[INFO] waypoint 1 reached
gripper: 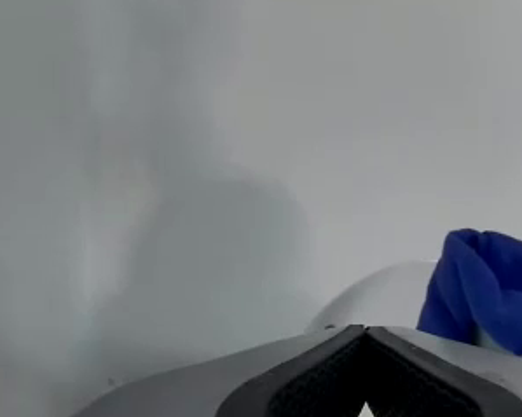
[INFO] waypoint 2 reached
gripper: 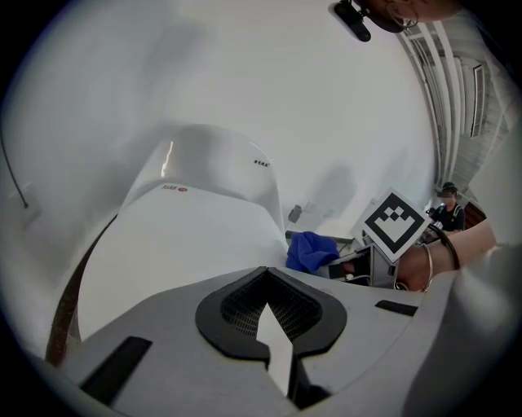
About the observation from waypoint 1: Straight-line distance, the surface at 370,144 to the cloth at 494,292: 42.7 centimetres.
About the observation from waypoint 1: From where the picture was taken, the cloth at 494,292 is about 11.0 centimetres away.
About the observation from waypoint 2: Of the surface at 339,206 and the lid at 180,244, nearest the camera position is the lid at 180,244.
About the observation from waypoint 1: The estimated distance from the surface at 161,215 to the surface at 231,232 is 14.7 centimetres.
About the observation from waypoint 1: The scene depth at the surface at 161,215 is 56.5 centimetres.
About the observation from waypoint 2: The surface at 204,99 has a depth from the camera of 43.8 centimetres.
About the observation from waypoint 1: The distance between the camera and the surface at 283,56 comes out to 44.8 centimetres.
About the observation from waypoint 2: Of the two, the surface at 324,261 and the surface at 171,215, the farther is the surface at 171,215.
